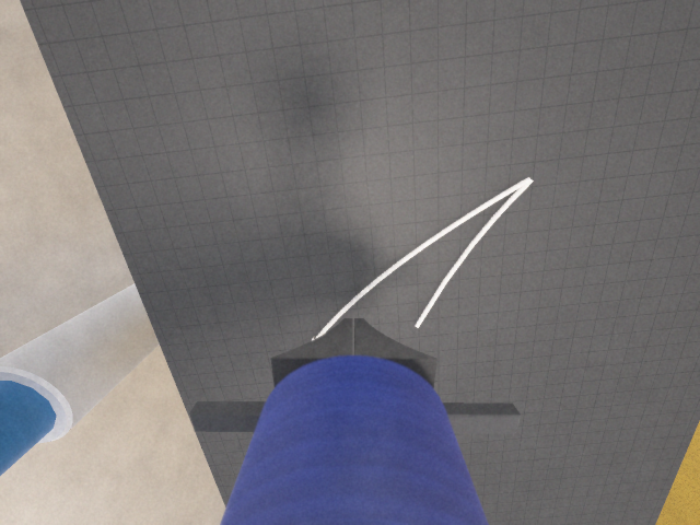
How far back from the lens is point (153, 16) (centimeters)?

16.8 cm

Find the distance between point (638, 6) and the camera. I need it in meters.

0.169 m

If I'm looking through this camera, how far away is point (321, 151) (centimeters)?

19.4 cm

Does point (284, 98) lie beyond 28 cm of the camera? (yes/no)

No

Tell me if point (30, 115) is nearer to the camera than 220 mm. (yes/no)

No

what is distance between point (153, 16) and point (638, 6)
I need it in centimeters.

29.8 cm

